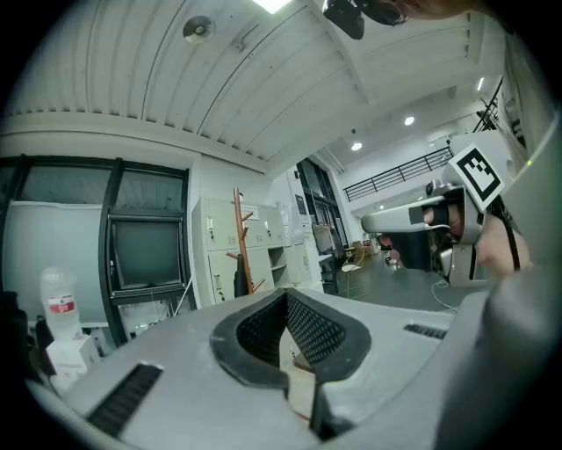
The distance from the camera to point column 228, row 125 is 141 centimetres.
The coat stand at column 241, row 240 sits 69 centimetres from the camera.
Between point column 313, row 227 and point column 296, row 153, the one that comes first in depth is point column 296, row 153.
The camera is separated from point column 184, row 235 by 133 centimetres.
Seen from the camera, point column 335, row 189 lies at a depth of 626 centimetres.
From the lens, point column 276, row 258 is about 163 centimetres away.
